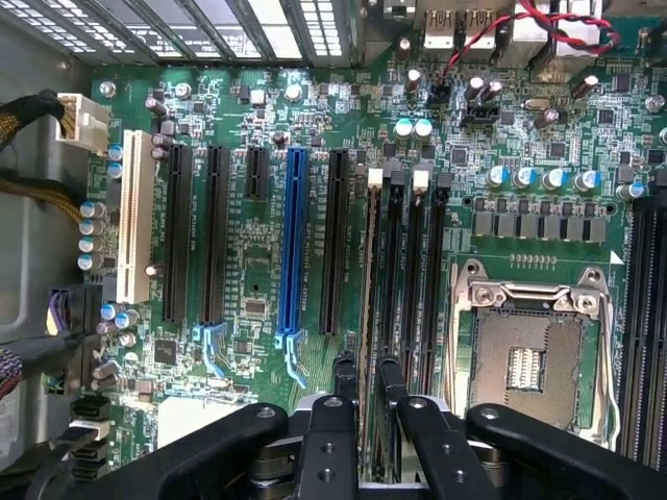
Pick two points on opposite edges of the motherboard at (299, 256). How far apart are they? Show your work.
Real size ~ 26.8 cm
Opposite edges: (86, 261), (630, 250)
Apparent size = sqrt((630 - 86)**2 + (261 - 250)**2) = 544 px
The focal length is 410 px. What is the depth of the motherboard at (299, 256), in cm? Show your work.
Distance from the camera = focal length * real size / apparent size = 410 * 26.8 / 544 = 20.2 cm
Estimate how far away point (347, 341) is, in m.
0.21
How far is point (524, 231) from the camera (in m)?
0.19
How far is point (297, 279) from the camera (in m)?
0.20
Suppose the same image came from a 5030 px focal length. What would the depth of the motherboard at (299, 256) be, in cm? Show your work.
Distance from the camera = focal length * real size / apparent size = 5030 * 26.8 / 544 = 247.8 cm
